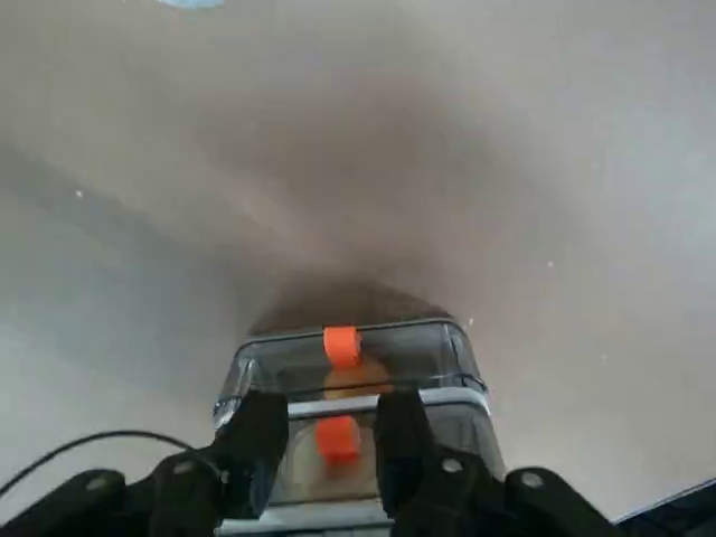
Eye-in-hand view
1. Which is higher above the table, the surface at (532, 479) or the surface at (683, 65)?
The surface at (532, 479) is higher.
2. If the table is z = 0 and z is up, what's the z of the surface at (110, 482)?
It's 13.2 cm up.
